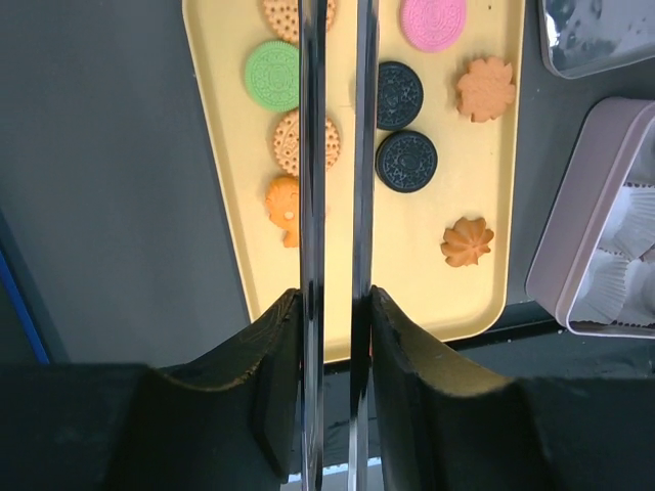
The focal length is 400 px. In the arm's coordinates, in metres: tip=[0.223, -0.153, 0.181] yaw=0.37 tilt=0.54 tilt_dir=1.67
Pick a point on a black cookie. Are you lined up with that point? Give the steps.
Black cookie: at (405, 158)
Where the gripper would land: (302, 197)
Error right in the image: about 0.075 m
Error up in the image: about 0.029 m
Image right, in the arm's axes = (cos(yaw), sin(yaw)) = (cos(0.37), sin(0.37)) = (0.932, 0.362)
Image up, in the arm's axes = (-sin(yaw), cos(yaw)) = (-0.362, 0.932)
Move = error right * image right + error up * image up = 0.075 * (0.932, 0.362) + 0.029 * (-0.362, 0.932) = (0.059, 0.054) m
Goal = tip + move = (0.223, -0.153) + (0.059, 0.054) = (0.282, -0.099) m
Length of the move = sqrt(0.059^2 + 0.054^2) = 0.080 m
Lined up (within 0.02 m)? 0.080 >= 0.02, so no
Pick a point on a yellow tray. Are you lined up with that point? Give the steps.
Yellow tray: at (457, 302)
Where the gripper would land: (302, 197)
Error right in the image: about 0.136 m
Error up in the image: about -0.103 m
Image right, in the arm's axes = (cos(yaw), sin(yaw)) = (cos(0.37), sin(0.37)) = (0.932, 0.362)
Image up, in the arm's axes = (-sin(yaw), cos(yaw)) = (-0.362, 0.932)
Move = error right * image right + error up * image up = 0.136 * (0.932, 0.362) + (-0.103) * (-0.362, 0.932) = (0.164, -0.047) m
Goal = tip + move = (0.223, -0.153) + (0.164, -0.047) = (0.387, -0.200) m
Length of the move = sqrt(0.164^2 + (-0.047)^2) = 0.171 m
Lined up (within 0.02 m)? 0.171 >= 0.02, so no
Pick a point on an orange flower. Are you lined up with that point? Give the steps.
Orange flower: at (487, 91)
Where the gripper would land: (302, 197)
Error right in the image: about 0.132 m
Error up in the image: about 0.074 m
Image right, in the arm's axes = (cos(yaw), sin(yaw)) = (cos(0.37), sin(0.37)) = (0.932, 0.362)
Image up, in the arm's axes = (-sin(yaw), cos(yaw)) = (-0.362, 0.932)
Move = error right * image right + error up * image up = 0.132 * (0.932, 0.362) + 0.074 * (-0.362, 0.932) = (0.096, 0.117) m
Goal = tip + move = (0.223, -0.153) + (0.096, 0.117) = (0.319, -0.036) m
Length of the move = sqrt(0.096^2 + 0.117^2) = 0.151 m
Lined up (within 0.02 m)? 0.151 >= 0.02, so no
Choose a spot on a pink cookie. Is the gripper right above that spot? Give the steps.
Pink cookie: at (433, 23)
Where the gripper would land: (302, 197)
Error right in the image: about 0.091 m
Error up in the image: about 0.118 m
Image right, in the arm's axes = (cos(yaw), sin(yaw)) = (cos(0.37), sin(0.37)) = (0.932, 0.362)
Image up, in the arm's axes = (-sin(yaw), cos(yaw)) = (-0.362, 0.932)
Move = error right * image right + error up * image up = 0.091 * (0.932, 0.362) + 0.118 * (-0.362, 0.932) = (0.042, 0.143) m
Goal = tip + move = (0.223, -0.153) + (0.042, 0.143) = (0.265, -0.010) m
Length of the move = sqrt(0.042^2 + 0.143^2) = 0.149 m
Lined up (within 0.02 m)? 0.149 >= 0.02, so no
